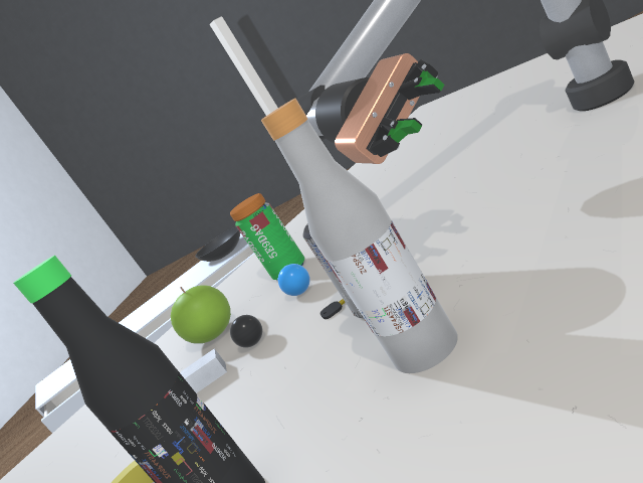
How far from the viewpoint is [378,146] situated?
49.6 cm

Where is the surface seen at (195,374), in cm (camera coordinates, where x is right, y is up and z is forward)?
(-14.7, -15.6, 63.2)

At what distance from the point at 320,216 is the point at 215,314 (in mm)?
379

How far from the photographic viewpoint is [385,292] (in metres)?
0.41

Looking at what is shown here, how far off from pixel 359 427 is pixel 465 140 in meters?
0.63

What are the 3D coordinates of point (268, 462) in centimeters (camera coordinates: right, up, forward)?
(-4.3, -18.0, 44.2)

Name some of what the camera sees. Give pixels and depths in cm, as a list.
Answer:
- block [204,370]: 63.3 cm
- bottle [136,387]: 35.6 cm
- ball [293,280]: 70.1 cm

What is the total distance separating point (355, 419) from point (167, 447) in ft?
0.48

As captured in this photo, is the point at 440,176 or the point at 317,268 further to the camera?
the point at 440,176

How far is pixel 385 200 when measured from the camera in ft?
2.87

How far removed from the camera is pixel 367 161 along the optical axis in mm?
531

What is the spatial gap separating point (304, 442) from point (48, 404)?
5.206 feet

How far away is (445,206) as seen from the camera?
71.0cm

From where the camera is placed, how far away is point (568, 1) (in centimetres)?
67.5

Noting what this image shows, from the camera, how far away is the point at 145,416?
359 mm

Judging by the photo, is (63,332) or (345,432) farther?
(345,432)

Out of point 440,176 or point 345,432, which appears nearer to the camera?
point 345,432

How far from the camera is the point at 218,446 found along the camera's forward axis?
38.9cm
